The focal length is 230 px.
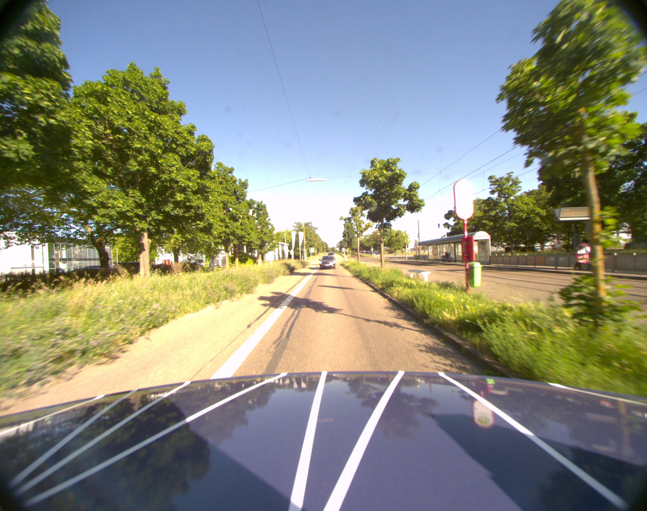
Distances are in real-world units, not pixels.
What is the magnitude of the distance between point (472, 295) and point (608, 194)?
27066mm

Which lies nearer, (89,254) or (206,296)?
(206,296)

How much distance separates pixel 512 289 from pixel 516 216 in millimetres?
33506

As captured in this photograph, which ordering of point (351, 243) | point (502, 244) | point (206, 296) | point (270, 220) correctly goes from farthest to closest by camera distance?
point (502, 244), point (270, 220), point (351, 243), point (206, 296)

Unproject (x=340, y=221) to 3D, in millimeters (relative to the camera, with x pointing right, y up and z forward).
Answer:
(1772, 4194, 25817)

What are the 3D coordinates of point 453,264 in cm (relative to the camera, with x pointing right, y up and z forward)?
(1291, -67, 2280)

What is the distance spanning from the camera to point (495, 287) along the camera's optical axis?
888cm

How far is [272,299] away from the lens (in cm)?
887

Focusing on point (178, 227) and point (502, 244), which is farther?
point (502, 244)

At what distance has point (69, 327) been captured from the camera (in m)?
3.95

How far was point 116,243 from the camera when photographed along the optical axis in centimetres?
2844

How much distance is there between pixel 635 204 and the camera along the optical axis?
20.5 meters

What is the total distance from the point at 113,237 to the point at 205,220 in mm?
21665

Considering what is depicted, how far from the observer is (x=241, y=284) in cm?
953

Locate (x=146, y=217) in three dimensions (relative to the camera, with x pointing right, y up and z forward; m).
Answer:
(-12.09, 2.72, 15.44)

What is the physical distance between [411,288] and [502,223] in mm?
35490

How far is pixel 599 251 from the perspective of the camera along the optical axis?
2668 millimetres

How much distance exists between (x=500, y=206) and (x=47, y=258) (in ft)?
261

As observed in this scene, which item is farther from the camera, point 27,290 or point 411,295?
point 27,290

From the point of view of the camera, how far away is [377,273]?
13.8m

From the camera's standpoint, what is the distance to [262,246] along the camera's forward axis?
127ft

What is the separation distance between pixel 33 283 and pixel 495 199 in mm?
51124

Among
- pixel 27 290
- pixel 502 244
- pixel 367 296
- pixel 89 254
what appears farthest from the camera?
pixel 89 254
